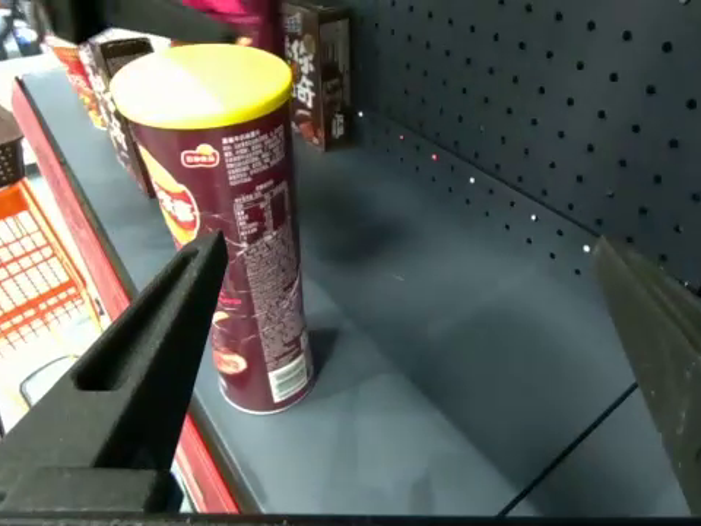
**Point 34,427 vs point 178,203: is the first one nearer the camera?**
Yes.

**Point 422,73 vs point 644,354: is the first one nearer the camera?**
No.

**Point 694,142 vs point 503,243: is the first one nearer the camera?**
Yes.

**Say how far point 694,142 is from point 503,243. Measure in centimetres. Digits only.**
18.7

**Can you tell how far point 427,113 is from the camera (centimetres)? Digits only.**
46.2

**Now find how far point 34,427 is from point 178,203. Measure in centimetres. Digits only.**
14.6

